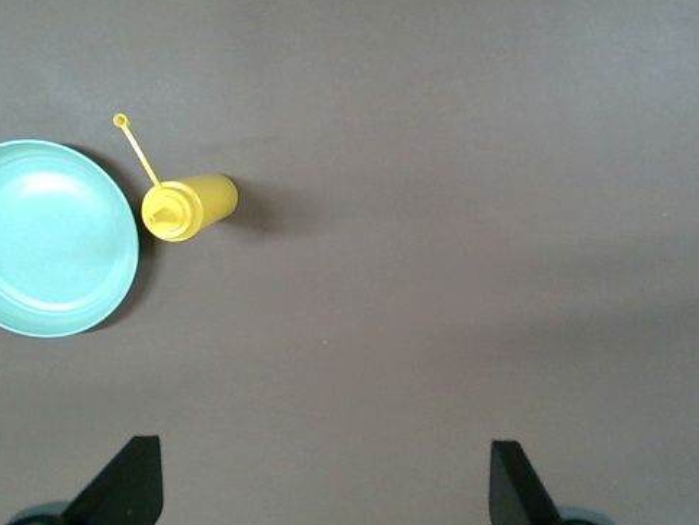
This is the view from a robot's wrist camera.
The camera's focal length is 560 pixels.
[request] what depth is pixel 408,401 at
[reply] Somewhere near 0.613 m.
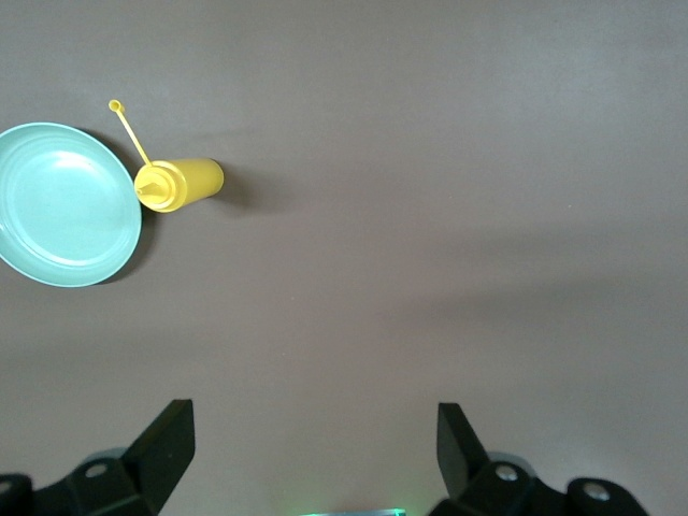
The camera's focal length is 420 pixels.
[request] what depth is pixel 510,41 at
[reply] Somewhere near 0.484 m.
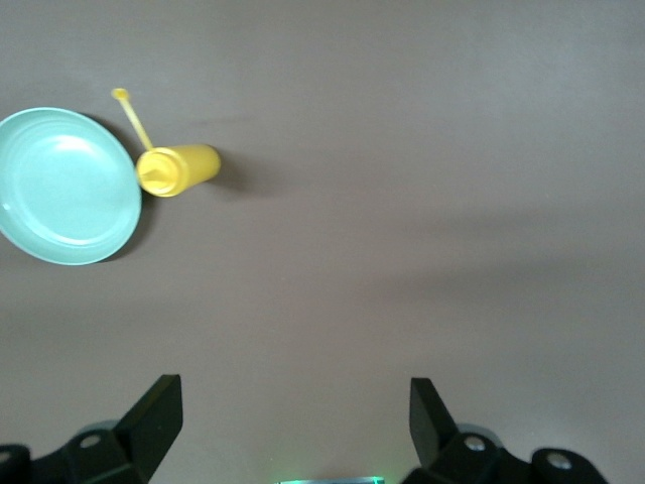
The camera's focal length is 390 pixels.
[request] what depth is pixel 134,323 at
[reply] Somewhere near 0.565 m.
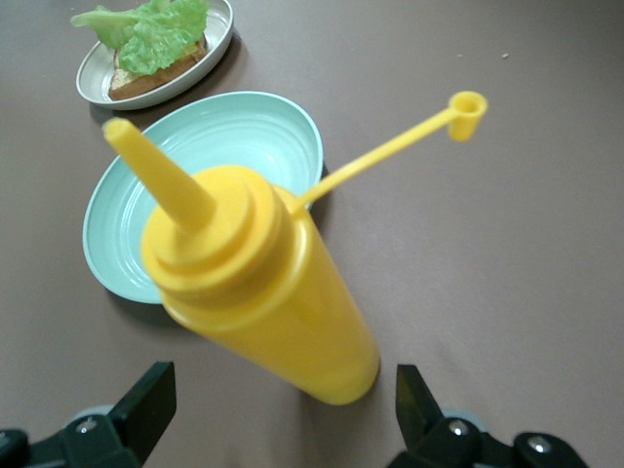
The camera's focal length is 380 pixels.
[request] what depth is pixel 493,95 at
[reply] Somewhere near 0.290 m.
